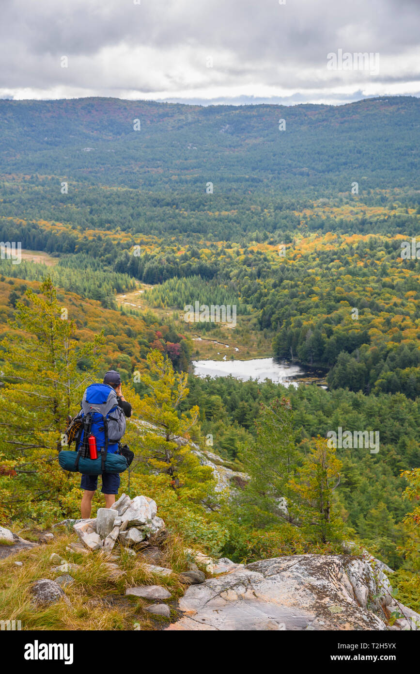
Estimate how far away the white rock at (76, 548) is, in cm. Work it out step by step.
Opposite edges: (66, 547), (89, 551)
True size ~ 40.2 cm
Size in pixels = sqrt((89 - 66)**2 + (551 - 547)**2) = 23 px
Focal length ~ 480 px
Depth = focal length * true size / size in pixels = 480 * 40.2 / 23 = 839.0 cm
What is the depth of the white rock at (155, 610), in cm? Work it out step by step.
Opposite edges: (144, 608), (170, 614)
True size ~ 38.5 cm
Size in pixels = sqrt((170 - 144)**2 + (614 - 608)**2) = 27 px
Depth = focal length * true size / size in pixels = 480 * 38.5 / 27 = 684.4 cm
